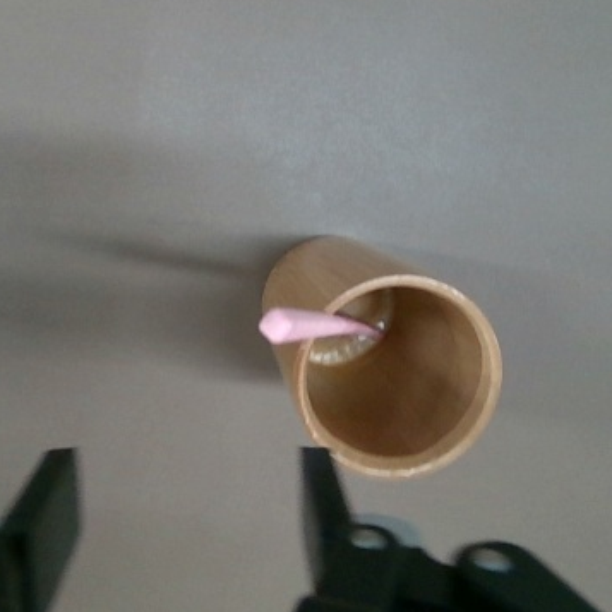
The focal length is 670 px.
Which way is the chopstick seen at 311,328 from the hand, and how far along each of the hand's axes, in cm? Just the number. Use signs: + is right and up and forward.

(4.2, 1.5, 9.0)

